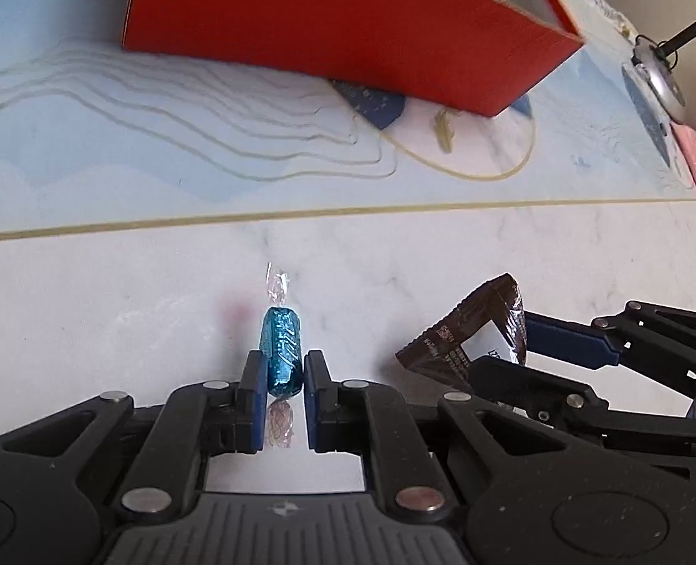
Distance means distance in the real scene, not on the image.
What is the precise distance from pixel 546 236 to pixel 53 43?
0.360 meters

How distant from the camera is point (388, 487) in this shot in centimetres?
6.6

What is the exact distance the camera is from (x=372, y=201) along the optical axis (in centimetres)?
26.3

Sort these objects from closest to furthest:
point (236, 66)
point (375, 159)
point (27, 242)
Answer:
1. point (27, 242)
2. point (236, 66)
3. point (375, 159)

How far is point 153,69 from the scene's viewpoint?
0.217 meters

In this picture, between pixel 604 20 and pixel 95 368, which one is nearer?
pixel 95 368

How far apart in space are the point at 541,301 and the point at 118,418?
0.979 feet

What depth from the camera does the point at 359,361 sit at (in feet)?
0.752

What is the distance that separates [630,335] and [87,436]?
208 millimetres

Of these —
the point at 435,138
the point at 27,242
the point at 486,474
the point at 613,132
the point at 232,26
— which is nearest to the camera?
the point at 486,474

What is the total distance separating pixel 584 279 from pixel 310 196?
249 mm

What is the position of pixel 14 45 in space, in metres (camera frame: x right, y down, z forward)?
(-0.175, -0.127, 0.179)

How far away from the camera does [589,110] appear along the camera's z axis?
0.478 metres

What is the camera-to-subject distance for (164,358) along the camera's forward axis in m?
0.183

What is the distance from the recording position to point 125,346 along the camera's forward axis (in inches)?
6.94

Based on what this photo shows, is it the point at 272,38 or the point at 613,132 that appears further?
the point at 613,132

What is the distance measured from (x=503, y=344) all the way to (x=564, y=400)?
0.147 feet

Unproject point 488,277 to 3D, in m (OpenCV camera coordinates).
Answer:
(0.092, -0.002, 0.294)

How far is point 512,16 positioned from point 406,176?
0.391ft

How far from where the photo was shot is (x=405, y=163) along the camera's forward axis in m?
0.286

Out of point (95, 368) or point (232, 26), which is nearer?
point (95, 368)

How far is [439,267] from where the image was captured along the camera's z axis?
274 millimetres

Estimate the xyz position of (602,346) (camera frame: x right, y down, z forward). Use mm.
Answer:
(114, 30, 186)
